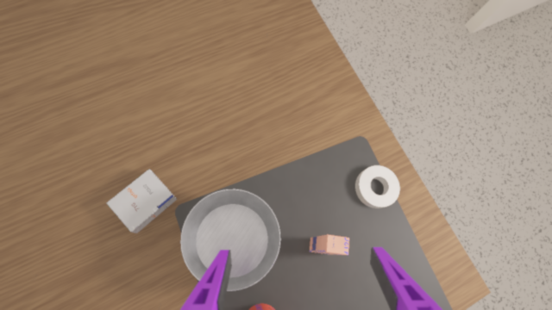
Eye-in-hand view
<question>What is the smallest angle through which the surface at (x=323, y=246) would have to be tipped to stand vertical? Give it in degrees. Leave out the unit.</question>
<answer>1</answer>
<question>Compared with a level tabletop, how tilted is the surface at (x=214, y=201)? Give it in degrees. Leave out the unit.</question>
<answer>82</answer>
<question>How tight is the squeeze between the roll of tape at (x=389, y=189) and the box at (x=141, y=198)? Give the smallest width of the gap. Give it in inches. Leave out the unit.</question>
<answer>12</answer>
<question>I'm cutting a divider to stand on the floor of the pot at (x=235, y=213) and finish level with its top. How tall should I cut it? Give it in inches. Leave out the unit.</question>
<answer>3</answer>
